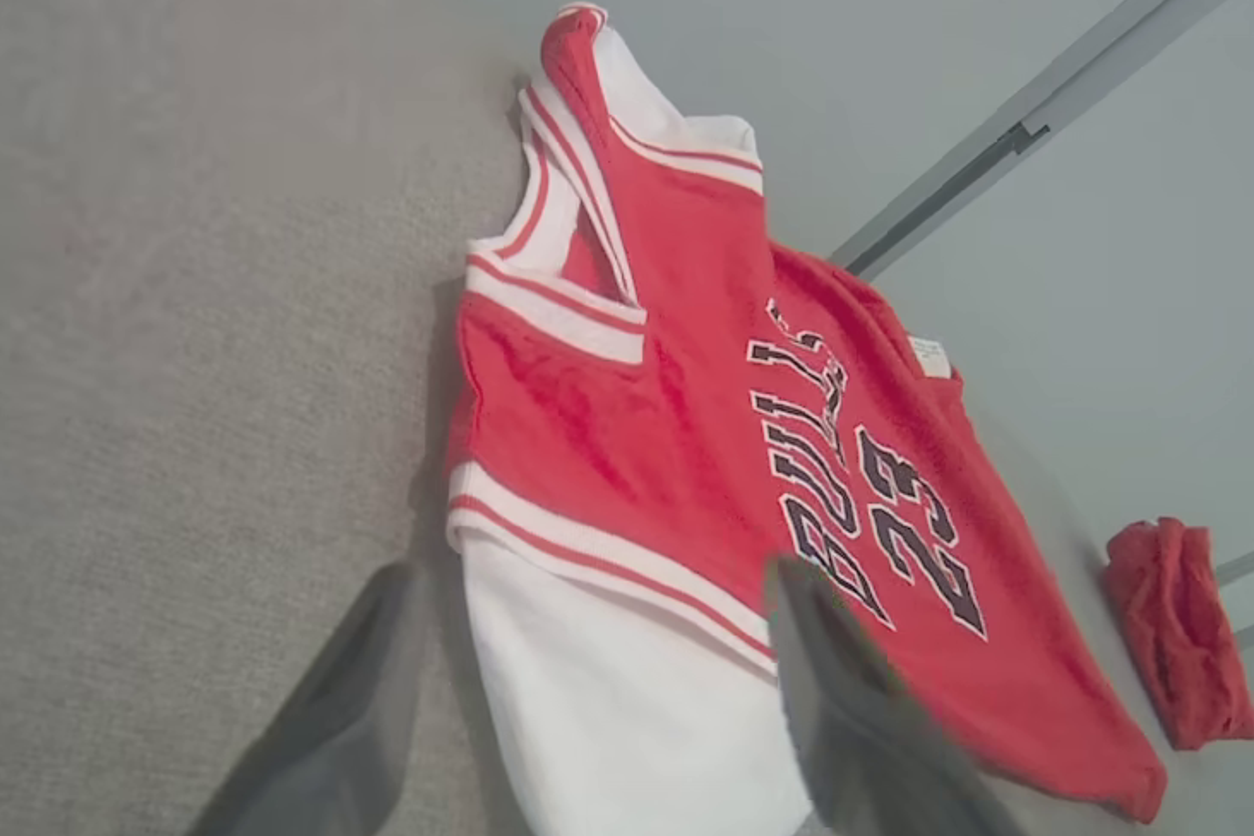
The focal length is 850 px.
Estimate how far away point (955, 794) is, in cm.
6.9
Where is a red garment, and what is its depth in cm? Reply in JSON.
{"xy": [708, 422], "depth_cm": 29.6}
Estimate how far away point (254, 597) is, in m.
0.17
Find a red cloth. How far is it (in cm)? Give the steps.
Location: (1165, 593)
Endpoints: (1146, 523), (1208, 740)
Size in pixels = √((1208 − 1146)² + (740 − 523)²) = 226 px
True size ≈ 14.2 cm
Distance = focal length × true size ÷ size in pixels = 850 × 14.2 ÷ 226 = 53.4 cm
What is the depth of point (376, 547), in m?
0.19
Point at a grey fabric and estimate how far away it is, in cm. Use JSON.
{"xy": [16, 148], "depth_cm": 17.8}
